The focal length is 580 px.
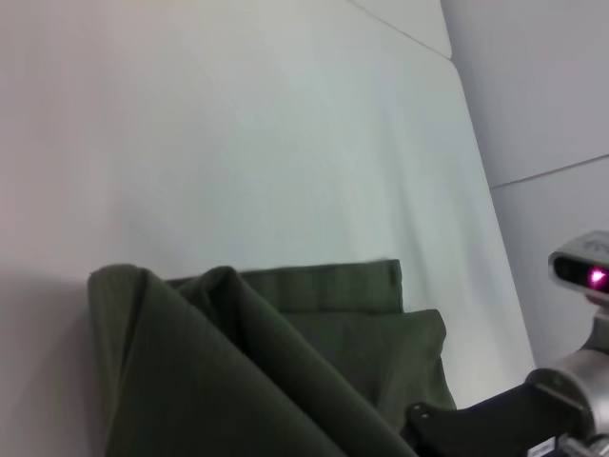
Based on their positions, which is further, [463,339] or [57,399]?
[463,339]

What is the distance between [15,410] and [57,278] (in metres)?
0.059

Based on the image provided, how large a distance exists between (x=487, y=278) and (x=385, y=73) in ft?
0.987

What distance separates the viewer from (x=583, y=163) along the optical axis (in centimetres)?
81.1

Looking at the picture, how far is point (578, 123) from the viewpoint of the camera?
80.9 centimetres

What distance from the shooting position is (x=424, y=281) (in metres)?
0.598

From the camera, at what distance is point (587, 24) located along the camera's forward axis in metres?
0.790

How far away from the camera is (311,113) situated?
0.492 metres

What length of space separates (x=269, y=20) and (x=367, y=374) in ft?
0.964

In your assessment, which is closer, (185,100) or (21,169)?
(21,169)

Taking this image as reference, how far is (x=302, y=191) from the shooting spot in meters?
0.450

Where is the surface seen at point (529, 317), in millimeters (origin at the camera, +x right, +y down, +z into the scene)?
(344, 127, 869)

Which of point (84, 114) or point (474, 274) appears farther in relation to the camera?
point (474, 274)

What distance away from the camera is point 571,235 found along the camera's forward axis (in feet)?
2.716

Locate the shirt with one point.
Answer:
[286, 363]

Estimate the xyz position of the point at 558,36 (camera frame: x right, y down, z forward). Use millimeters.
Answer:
(361, -272, 813)

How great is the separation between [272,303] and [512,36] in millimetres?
657

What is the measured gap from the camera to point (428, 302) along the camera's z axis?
23.32 inches
